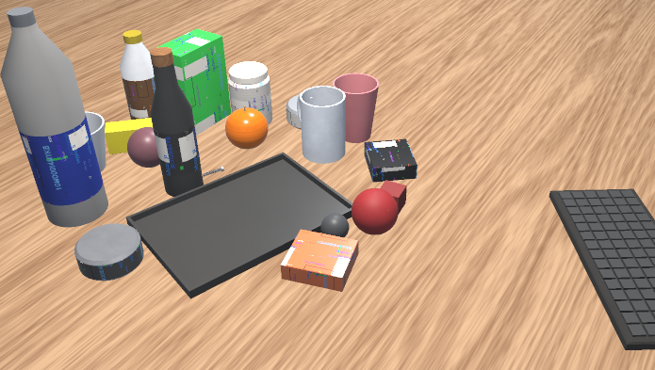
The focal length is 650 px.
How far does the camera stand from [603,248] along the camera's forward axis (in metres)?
0.87

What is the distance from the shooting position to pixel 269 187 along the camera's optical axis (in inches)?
40.35

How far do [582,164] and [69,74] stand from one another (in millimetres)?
799

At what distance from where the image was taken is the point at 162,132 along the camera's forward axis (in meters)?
0.95

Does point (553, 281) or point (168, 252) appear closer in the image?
point (553, 281)

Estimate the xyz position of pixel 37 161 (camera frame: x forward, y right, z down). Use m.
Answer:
(0.895, -0.396, -0.032)

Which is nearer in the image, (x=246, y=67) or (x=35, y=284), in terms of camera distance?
(x=35, y=284)

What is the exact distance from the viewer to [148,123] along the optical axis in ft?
3.65

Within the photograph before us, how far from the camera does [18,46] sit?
81.7 cm

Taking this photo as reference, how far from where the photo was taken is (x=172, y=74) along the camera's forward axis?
91.6 centimetres

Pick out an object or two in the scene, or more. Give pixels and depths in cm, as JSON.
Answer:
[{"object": "can", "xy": [108, 251], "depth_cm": 85.9}, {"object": "bottle", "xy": [52, 123], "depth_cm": 86.1}, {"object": "ball", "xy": [143, 148], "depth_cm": 103.8}, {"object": "cup", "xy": [358, 104], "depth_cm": 108.0}]

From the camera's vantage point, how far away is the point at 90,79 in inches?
53.29

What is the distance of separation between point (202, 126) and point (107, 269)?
38.7 centimetres

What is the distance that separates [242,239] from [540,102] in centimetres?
66.6

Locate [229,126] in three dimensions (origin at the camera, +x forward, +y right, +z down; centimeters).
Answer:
(109.0, -16.4, -9.8)

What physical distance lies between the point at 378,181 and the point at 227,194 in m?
0.24

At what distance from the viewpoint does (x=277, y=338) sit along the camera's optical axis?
780 millimetres
